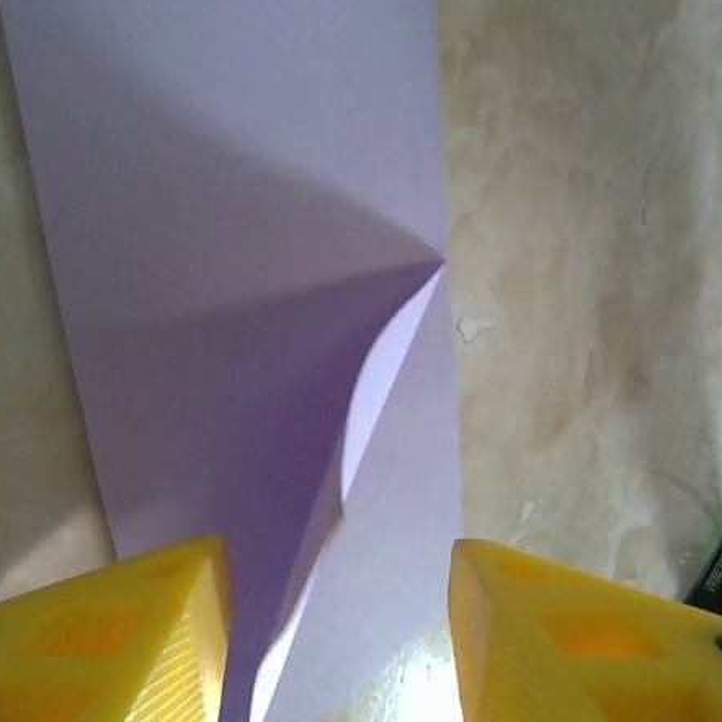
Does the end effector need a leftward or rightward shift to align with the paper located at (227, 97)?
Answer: For the paper located at (227, 97), it's left.
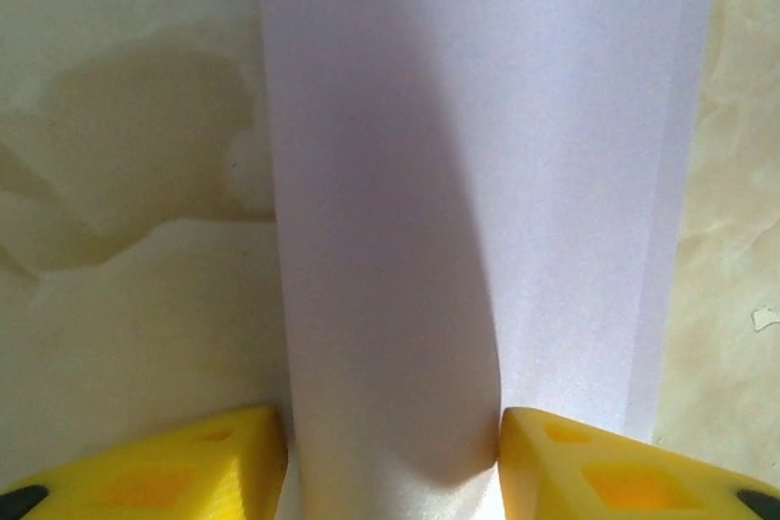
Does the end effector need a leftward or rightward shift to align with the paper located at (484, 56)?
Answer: For the paper located at (484, 56), it's right.
